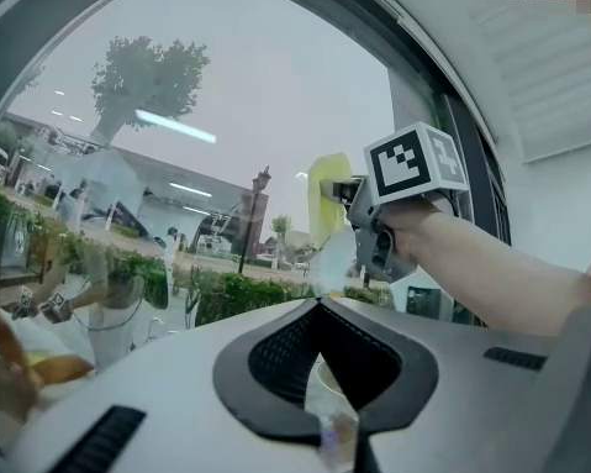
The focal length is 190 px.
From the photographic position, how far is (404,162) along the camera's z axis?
0.135 metres

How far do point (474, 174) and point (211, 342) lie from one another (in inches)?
49.07

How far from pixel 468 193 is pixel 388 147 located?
40.48 inches

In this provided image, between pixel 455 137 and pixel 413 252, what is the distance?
1223 millimetres

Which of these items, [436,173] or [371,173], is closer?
[436,173]

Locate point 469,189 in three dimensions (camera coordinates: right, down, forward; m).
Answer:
(0.929, -0.222, 0.733)

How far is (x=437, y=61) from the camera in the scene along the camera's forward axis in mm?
433

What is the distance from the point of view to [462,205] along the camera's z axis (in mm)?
757

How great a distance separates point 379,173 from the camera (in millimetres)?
155

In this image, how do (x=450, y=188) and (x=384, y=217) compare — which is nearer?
(x=450, y=188)

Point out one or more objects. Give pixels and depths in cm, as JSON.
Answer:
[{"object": "cloth", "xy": [330, 175], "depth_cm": 27.1}]

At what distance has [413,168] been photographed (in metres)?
0.130

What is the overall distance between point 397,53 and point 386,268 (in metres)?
1.437

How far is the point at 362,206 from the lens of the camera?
184mm

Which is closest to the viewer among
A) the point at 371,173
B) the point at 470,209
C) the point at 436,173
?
the point at 436,173

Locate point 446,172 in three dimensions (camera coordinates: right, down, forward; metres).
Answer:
(0.125, -0.050, 0.120)

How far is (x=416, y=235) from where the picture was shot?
155mm

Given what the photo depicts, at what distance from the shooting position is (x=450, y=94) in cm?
81.0
